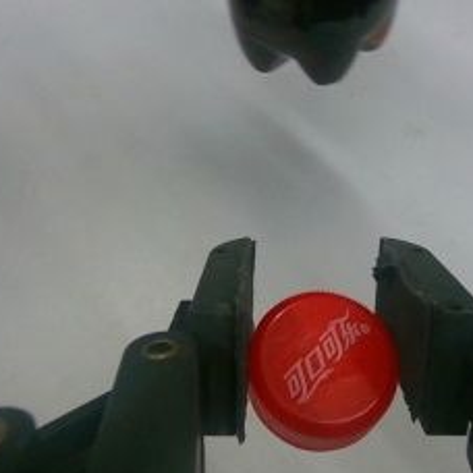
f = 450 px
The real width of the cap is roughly 2.6 cm.
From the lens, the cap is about 7.6 cm away.
